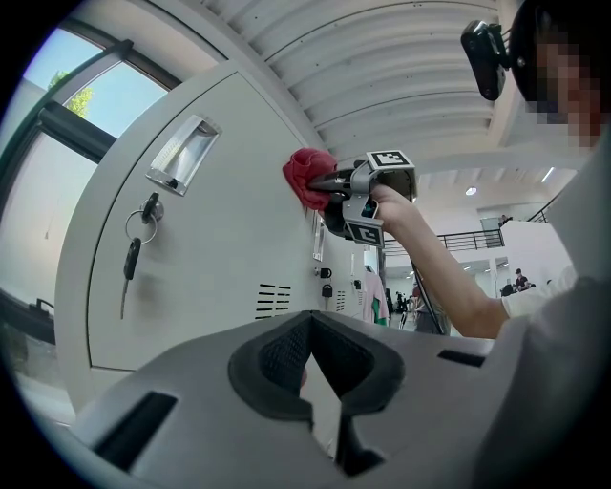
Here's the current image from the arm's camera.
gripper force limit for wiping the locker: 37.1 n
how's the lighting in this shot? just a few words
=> bright, mostly daylight
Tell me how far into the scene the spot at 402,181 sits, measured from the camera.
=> Roughly 0.200 m from the viewpoint.
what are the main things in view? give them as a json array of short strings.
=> ["locker", "keys", "red cloth", "gripper", "person", "window", "railing", "ceiling"]
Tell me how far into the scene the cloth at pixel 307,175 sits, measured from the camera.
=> Its depth is about 0.255 m.
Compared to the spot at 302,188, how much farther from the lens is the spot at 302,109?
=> About 0.737 m.
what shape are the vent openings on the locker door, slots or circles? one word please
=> slots
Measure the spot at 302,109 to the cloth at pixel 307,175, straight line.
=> The distance is about 1.293 m.
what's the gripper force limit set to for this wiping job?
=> the gripper force limit is 37.1 n.
